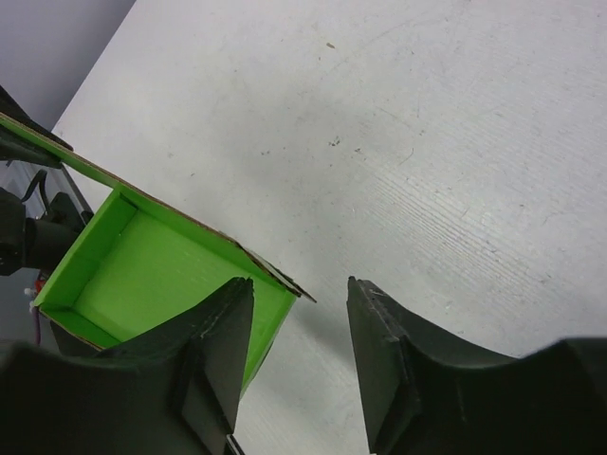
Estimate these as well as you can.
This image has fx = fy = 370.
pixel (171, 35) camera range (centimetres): 52
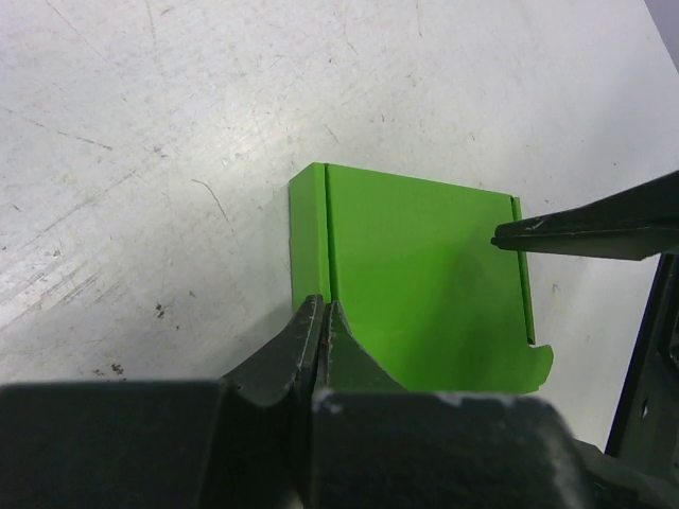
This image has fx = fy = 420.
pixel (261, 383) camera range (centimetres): 7
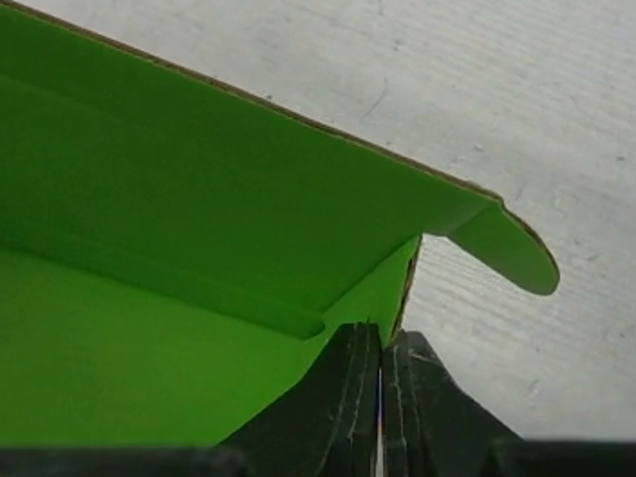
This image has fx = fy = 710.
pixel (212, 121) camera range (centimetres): 14
